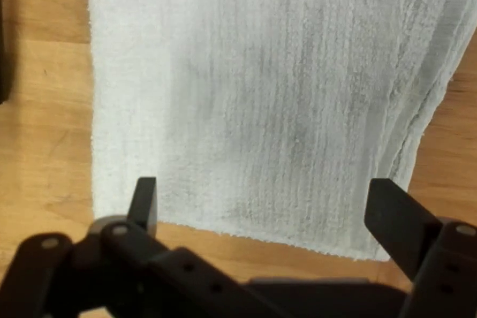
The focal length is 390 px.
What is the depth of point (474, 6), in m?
0.20
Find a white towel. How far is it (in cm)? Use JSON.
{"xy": [279, 47], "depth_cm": 22.4}
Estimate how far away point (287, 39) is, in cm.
22.3
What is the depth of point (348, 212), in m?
0.25
